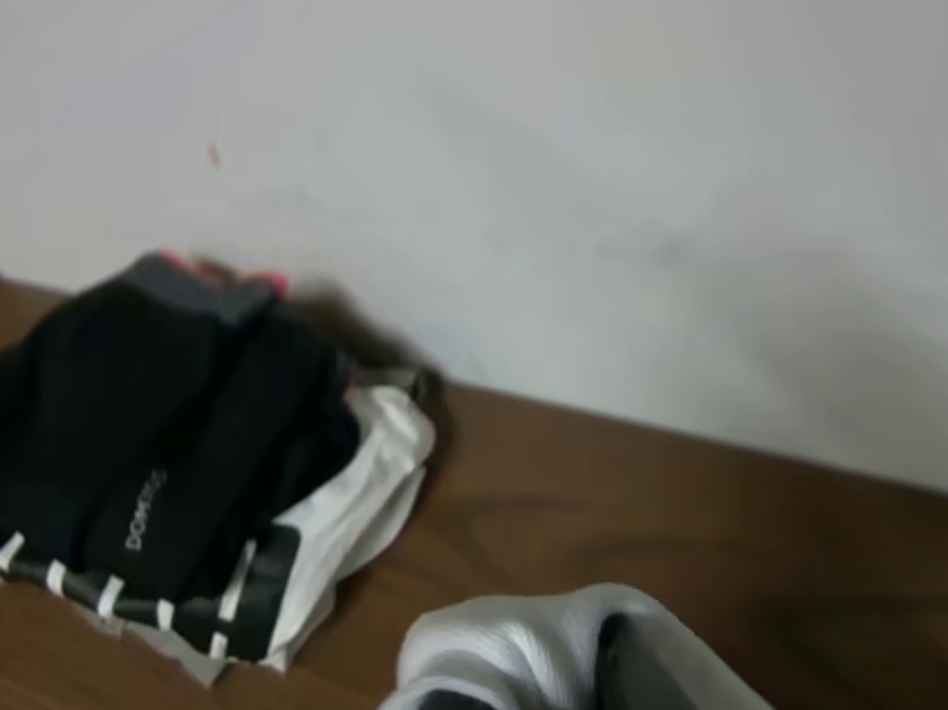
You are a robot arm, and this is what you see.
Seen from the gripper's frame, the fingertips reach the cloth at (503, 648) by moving 0.5cm left, 0.9cm up and 0.9cm back.
